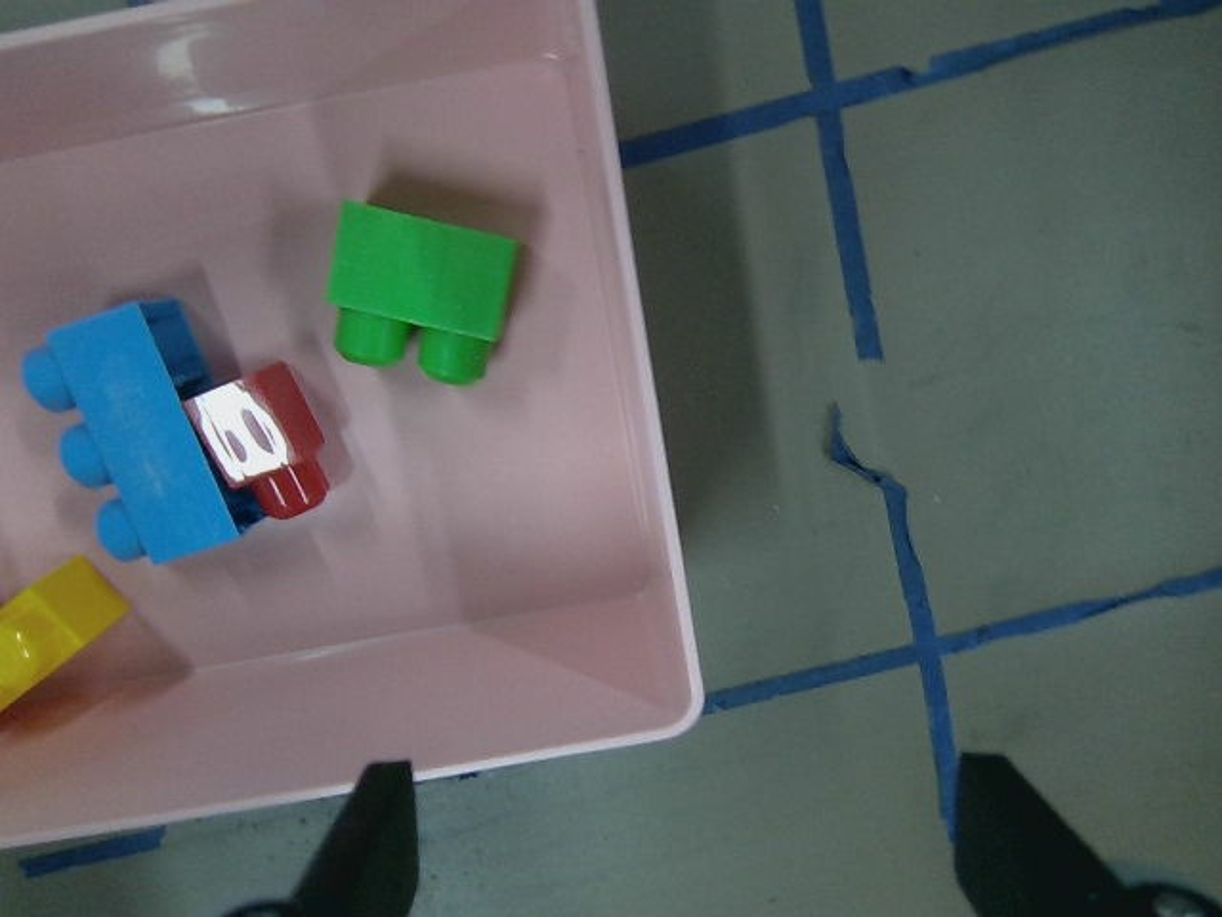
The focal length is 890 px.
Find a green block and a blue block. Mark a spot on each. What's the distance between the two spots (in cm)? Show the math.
Green block: pixel (405, 268), depth ≈ 34.0 cm
Blue block: pixel (100, 363), depth ≈ 34.4 cm
Difference across the image ≈ 12.5 cm
Depth difference = 34.4 - 34.0 = 0.4 cm
Distance = sqrt(difference across the image^2 + depth difference^2) = sqrt(12.5^2 + 0.4^2) = 12.5 cm
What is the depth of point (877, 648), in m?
0.421
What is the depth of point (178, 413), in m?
0.349
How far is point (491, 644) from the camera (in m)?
0.369
